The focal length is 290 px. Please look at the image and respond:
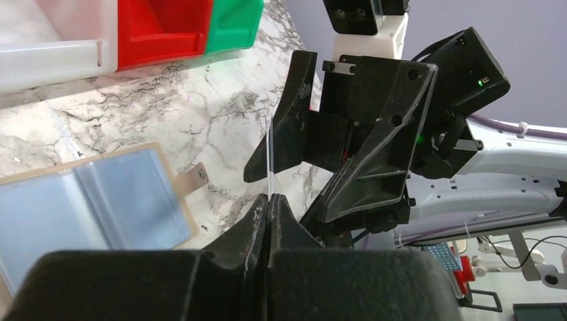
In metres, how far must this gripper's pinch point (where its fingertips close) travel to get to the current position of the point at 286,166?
0.11

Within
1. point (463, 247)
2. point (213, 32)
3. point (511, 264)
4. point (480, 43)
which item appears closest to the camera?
point (480, 43)

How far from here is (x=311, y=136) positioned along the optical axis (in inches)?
10.52

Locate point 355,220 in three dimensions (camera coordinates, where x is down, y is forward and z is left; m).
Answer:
(0.095, 0.488, -0.116)

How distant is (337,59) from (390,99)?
0.248 feet

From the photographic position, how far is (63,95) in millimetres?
236

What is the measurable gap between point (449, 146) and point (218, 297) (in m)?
0.32

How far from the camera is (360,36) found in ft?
0.77

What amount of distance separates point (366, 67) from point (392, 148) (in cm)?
6.7

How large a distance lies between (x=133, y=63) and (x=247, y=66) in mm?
236

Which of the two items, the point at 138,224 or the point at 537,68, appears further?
the point at 537,68

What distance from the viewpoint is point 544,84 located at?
568mm

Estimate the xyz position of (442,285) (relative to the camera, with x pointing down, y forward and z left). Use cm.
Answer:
(1.3, 3.2, -1.7)

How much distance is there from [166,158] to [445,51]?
0.28m

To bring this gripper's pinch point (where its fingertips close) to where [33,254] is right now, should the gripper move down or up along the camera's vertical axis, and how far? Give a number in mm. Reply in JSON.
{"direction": "down", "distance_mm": 42}

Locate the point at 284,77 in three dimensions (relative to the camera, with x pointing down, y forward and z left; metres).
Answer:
(-0.172, 0.573, 0.004)

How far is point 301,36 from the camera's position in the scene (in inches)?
28.95

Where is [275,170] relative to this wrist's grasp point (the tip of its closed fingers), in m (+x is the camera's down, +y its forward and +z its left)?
(-0.013, 0.097, 0.002)

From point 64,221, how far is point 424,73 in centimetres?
27.5

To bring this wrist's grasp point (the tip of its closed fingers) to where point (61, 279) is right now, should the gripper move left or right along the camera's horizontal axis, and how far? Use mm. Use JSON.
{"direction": "left", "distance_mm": 17}

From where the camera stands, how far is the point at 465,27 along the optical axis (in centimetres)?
59.0

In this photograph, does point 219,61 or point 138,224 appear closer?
point 138,224

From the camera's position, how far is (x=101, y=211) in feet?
0.77

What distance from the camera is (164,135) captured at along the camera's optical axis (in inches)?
12.00

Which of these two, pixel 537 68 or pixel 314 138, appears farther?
pixel 537 68

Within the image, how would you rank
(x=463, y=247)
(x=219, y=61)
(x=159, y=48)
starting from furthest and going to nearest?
(x=463, y=247), (x=219, y=61), (x=159, y=48)

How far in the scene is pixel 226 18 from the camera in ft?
1.29
